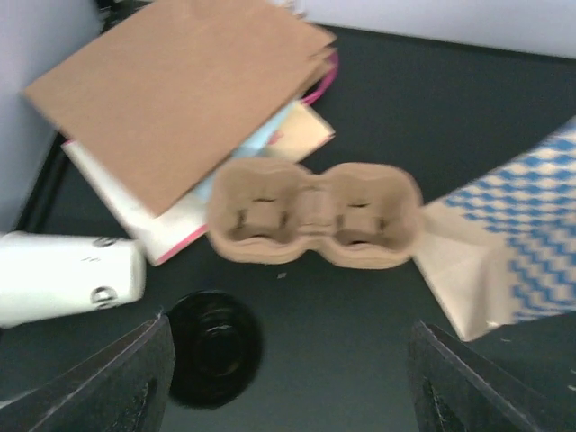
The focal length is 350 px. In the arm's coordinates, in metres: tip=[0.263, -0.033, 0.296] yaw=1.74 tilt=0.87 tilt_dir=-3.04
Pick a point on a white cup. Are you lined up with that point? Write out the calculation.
White cup: at (52, 274)
Going straight down, the gripper lands at: (268, 366)
Gap right in the picture ≈ -0.194 m
Gap up in the picture ≈ 0.069 m
Picture right, in the arm's axes = (cos(yaw), sin(yaw)) = (cos(1.74), sin(1.74)) = (-0.168, 0.986)
Picture up, in the arm's axes = (-sin(yaw), cos(yaw)) = (-0.986, -0.168)
Move = gap right * picture right + gap up * picture up = -0.194 * (-0.168, 0.986) + 0.069 * (-0.986, -0.168) = (-0.035, -0.203) m
Goal = tip + move = (0.263, -0.033) + (-0.035, -0.203) = (0.228, -0.236) m
Distance to move = sqrt((-0.035)^2 + (-0.203)^2) = 0.206 m
Lined up (within 0.02 m)? 0.206 >= 0.02, so no
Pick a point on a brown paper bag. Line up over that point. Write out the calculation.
Brown paper bag: at (171, 89)
Going straight down, the gripper lands at: (268, 366)
Gap right in the picture ≈ -0.134 m
Gap up in the picture ≈ 0.316 m
Picture right, in the arm's axes = (cos(yaw), sin(yaw)) = (cos(1.74), sin(1.74)) = (-0.168, 0.986)
Picture up, in the arm's axes = (-sin(yaw), cos(yaw)) = (-0.986, -0.168)
Move = gap right * picture right + gap up * picture up = -0.134 * (-0.168, 0.986) + 0.316 * (-0.986, -0.168) = (-0.289, -0.185) m
Goal = tip + move = (0.263, -0.033) + (-0.289, -0.185) = (-0.026, -0.218) m
Distance to move = sqrt((-0.289)^2 + (-0.185)^2) = 0.343 m
Already lined up (within 0.02 m)? 0.343 >= 0.02, so no
